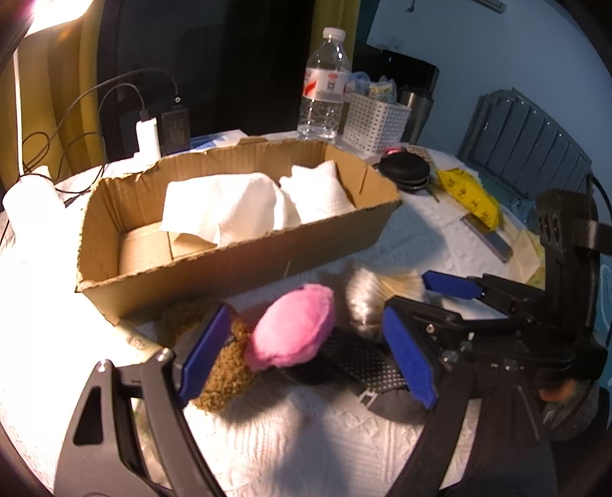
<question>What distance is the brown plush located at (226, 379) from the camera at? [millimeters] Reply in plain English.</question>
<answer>The brown plush located at (226, 379) sits about 108 mm away.</answer>
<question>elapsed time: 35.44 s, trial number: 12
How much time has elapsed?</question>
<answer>The elapsed time is 35.44 s.</answer>
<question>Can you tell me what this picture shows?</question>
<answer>Black grippers with blue pads reach over a cluttered, white-covered table holding soft toy-like items, an open box with white cloth inside, a clear bottle and various other things.</answer>
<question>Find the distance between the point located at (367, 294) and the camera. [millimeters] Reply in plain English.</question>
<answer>Its depth is about 157 mm.</answer>
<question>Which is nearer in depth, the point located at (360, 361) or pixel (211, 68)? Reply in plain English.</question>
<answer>Pretty sure it's the point located at (360, 361).</answer>
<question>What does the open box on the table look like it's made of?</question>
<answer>It looks like it's made of brown cardboard.</answer>
